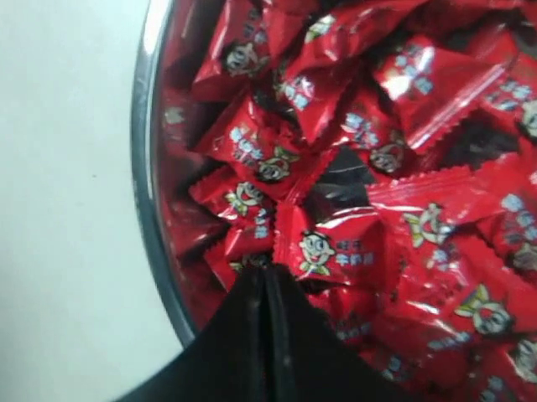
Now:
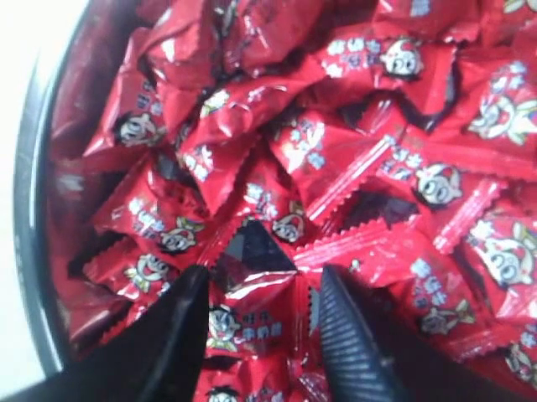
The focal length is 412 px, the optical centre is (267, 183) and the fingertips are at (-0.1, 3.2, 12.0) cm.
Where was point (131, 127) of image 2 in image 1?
[236, 56]
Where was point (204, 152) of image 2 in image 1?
[303, 82]
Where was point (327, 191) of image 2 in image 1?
[432, 119]
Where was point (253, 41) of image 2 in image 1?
out of view
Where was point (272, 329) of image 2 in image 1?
[364, 258]
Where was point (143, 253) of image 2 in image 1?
[241, 180]
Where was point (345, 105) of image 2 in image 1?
[455, 29]
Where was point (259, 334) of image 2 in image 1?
[352, 261]
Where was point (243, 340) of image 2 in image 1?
[336, 265]
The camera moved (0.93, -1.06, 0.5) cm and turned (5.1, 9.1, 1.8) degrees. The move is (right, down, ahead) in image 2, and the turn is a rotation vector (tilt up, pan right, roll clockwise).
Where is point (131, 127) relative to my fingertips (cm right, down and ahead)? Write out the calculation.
In image 1: (236, 56)
Lens distortion: small
With the camera's turn undone = (236, 56) rotated by (-5.1, -9.1, -1.8) degrees = (167, 95)
Shift in x = 167 − 131 = 36 px
Pixels from centre = 167 − 267 = -100 px
Depth = (focal length × move right − pixels from centre × move ahead) / shift = (412 × 0.93 − (-100) × 0.5) / 36 = (383.16 − (-50)) / 36 = 433.16 / 36 = 12.0 cm
Right of the camera = (x − centre x) × depth / focal length = (131 − 267) × 12.0 / 412 = -4.0 cm
Down from the camera = (y − centre y) × depth / focal length = (127 − 183) × 12.0 / 412 = -1.6 cm
From the fingertips = (right, down, depth) − fingertips = (-4.0, -1.6, 12.0) − (-0.1, 3.2, 12.0) = (-3.9, -4.8, 0.0) cm
Is that point where the fingertips would close? no
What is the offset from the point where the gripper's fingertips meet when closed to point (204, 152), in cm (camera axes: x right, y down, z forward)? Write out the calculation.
In image 1: (303, 82)
Lens distortion: small
With the camera's turn undone = (303, 82) rotated by (-5.1, -9.1, -1.8) degrees = (235, 120)
Shift in y = 120 − 152 = -32 px
Pixels from centre = 120 − 183 = -63 px
Depth = (focal length × move down − pixels from centre × move ahead) / shift = (412 × (-1.06) − (-63) × 0.5) / (-32) = (-436.72 − (-31.5)) / (-32) = -405.22 / (-32) = 12.7 cm
Right of the camera = (x − centre x) × depth / focal length = (204 − 267) × 12.7 / 412 = -1.9 cm
Down from the camera = (y − centre y) × depth / focal length = (152 − 183) × 12.7 / 412 = -1.0 cm
From the fingertips = (right, down, depth) − fingertips = (-1.9, -1.0, 12.7) − (-0.1, 3.2, 12.0) = (-1.8, -4.2, 0.7) cm
Is that point where the fingertips would close? no
